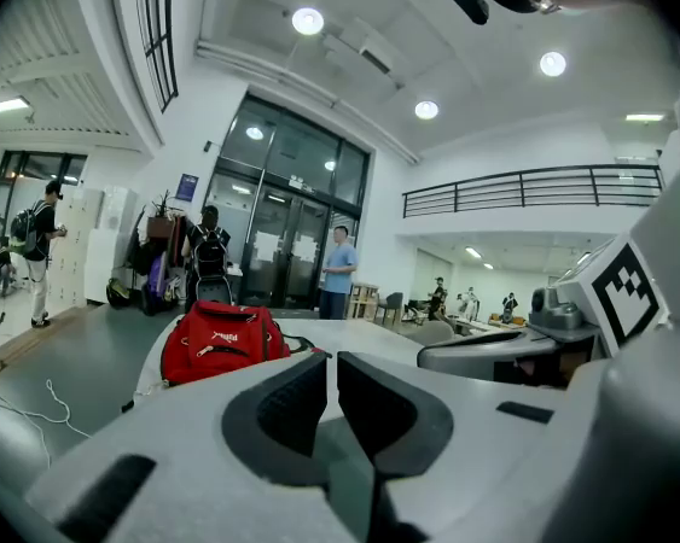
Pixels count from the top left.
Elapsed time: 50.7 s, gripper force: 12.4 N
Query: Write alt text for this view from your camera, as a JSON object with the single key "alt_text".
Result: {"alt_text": "Wide-angle view past a gripper's dark fingers toward a red bag on a table, with people standing in a bright, high-ceilinged room."}
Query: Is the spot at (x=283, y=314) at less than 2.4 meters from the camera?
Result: No
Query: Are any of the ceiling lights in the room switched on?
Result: Yes, several are on.
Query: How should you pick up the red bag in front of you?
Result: Grip a strap or fabric fold firmly, then lift slowly.
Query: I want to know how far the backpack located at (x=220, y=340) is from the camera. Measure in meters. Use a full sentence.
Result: The camera sees the backpack located at (x=220, y=340) at a depth of 0.43 meters.
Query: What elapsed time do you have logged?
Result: The logged elapsed time is 50.7 s.
